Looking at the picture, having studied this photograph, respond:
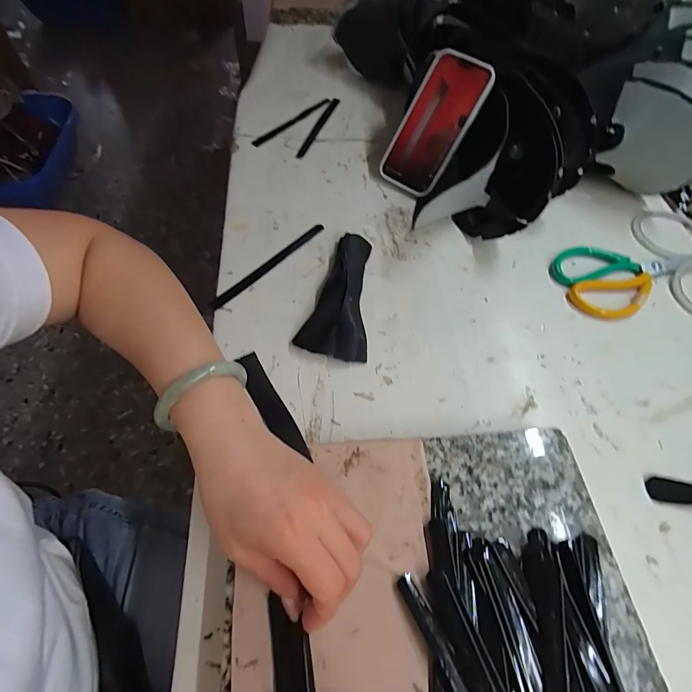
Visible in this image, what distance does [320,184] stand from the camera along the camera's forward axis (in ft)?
1.782

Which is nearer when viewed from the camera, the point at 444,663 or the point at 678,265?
the point at 444,663

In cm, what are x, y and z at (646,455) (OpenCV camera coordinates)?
(27.2, 9.9, 35.2)

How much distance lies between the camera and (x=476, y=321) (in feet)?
1.395

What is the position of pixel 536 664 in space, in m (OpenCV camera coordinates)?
(0.119, 0.198, 0.242)

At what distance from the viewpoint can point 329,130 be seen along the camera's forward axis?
60.9 cm

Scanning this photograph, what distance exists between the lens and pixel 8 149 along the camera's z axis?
135.9 cm

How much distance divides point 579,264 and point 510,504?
32.7cm

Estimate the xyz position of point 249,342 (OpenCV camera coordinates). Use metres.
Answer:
(-0.097, -0.003, 0.394)

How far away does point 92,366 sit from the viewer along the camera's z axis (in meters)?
1.174

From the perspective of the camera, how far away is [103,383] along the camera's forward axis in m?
1.110

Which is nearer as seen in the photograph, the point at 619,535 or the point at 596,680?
the point at 596,680

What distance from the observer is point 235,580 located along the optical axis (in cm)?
26.3

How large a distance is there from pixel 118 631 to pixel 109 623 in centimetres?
1.0

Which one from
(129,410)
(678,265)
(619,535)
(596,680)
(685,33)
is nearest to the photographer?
(596,680)

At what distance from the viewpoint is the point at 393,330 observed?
41.0cm

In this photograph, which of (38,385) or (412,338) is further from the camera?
(38,385)

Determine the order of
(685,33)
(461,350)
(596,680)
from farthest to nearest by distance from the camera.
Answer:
(685,33)
(461,350)
(596,680)

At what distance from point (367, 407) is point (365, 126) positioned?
0.462m

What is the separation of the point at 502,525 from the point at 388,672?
0.409 ft

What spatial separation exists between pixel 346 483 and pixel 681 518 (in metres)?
0.282

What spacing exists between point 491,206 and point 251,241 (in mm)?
303

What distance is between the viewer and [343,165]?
560 mm
